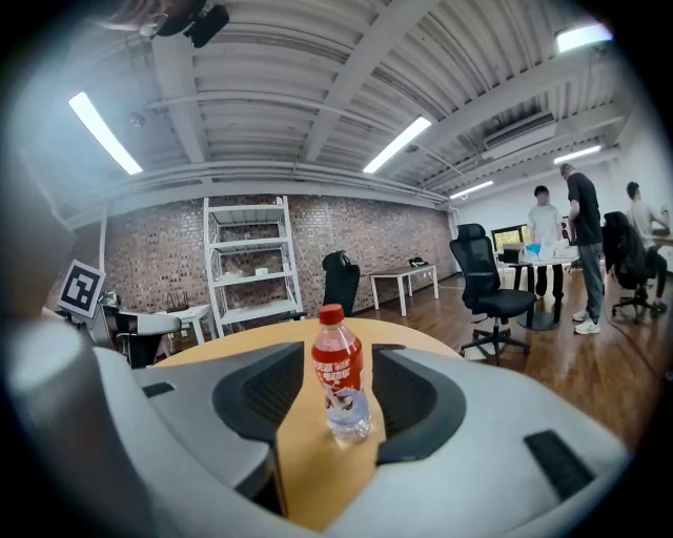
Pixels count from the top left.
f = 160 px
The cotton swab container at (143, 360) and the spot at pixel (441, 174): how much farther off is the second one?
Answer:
I can't find the cotton swab container in this picture.
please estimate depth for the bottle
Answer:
0.15 m.
